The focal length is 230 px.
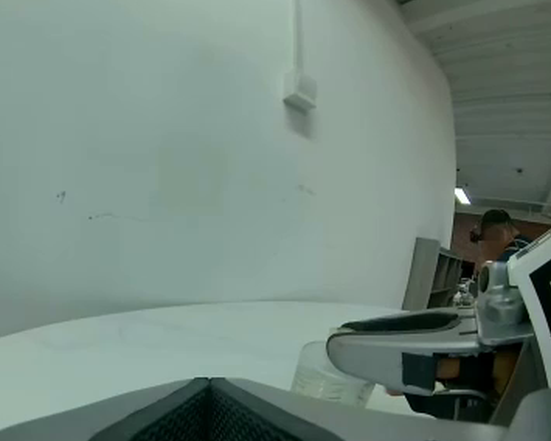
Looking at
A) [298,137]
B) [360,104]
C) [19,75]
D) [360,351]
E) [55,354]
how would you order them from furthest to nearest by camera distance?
[360,104]
[298,137]
[19,75]
[55,354]
[360,351]

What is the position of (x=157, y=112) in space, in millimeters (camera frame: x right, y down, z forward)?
(-218, -225, 417)

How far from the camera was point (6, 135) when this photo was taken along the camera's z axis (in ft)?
0.768

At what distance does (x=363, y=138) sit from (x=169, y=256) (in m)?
0.778

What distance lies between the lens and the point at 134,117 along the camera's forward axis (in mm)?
387

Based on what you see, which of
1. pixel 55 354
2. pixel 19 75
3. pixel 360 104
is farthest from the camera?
pixel 360 104

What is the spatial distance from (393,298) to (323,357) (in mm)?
1129

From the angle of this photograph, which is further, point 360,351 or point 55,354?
point 55,354

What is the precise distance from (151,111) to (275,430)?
51.2 centimetres

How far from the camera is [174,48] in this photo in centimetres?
43.5

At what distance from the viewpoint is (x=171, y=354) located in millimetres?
275

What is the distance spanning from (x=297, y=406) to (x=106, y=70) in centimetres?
56.0

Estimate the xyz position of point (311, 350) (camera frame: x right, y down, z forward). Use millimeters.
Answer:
(32, 98, 169)

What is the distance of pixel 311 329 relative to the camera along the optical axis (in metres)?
0.486

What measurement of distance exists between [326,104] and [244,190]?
418 mm

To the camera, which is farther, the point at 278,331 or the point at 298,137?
the point at 298,137

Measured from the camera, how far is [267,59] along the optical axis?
0.593 m

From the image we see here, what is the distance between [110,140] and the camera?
1.180ft

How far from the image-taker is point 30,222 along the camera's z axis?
263mm

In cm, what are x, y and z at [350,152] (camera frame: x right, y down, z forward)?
(25.0, -22.4, 81.1)

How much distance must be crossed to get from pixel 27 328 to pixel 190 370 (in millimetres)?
345

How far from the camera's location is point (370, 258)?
3.028ft

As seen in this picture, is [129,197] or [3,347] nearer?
[3,347]
